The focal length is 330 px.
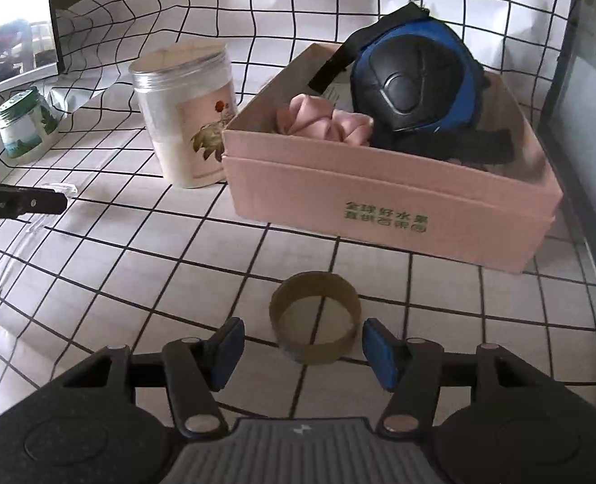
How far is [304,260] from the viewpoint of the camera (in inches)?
8.03

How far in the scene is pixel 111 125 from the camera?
0.349m

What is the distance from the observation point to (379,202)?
182 millimetres

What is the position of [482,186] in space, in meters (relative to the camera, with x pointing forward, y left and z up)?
(0.152, -0.096, 0.029)

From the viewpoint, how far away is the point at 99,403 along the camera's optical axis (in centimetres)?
5.3

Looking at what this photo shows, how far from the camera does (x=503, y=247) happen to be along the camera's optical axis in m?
0.174

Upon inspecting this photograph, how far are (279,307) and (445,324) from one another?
0.308 ft

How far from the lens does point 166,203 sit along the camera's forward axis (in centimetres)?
24.4

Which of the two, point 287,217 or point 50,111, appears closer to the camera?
point 287,217

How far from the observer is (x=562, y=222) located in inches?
8.53

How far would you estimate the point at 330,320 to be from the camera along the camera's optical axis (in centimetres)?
17.7

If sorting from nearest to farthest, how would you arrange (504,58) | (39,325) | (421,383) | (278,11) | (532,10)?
(421,383), (39,325), (532,10), (504,58), (278,11)

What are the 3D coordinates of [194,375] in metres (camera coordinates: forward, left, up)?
(0.071, 0.024, -0.032)

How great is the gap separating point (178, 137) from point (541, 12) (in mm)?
353

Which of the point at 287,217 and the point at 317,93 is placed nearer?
the point at 287,217

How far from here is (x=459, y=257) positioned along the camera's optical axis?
0.628ft

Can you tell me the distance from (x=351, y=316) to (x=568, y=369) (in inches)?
5.67

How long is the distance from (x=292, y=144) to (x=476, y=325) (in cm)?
14.6

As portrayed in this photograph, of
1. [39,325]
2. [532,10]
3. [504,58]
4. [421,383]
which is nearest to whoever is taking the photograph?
[421,383]

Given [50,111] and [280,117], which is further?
[50,111]

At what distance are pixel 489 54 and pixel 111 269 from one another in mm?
397

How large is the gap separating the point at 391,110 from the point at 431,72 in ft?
0.129

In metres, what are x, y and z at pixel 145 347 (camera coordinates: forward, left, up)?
(0.165, 0.085, -0.059)
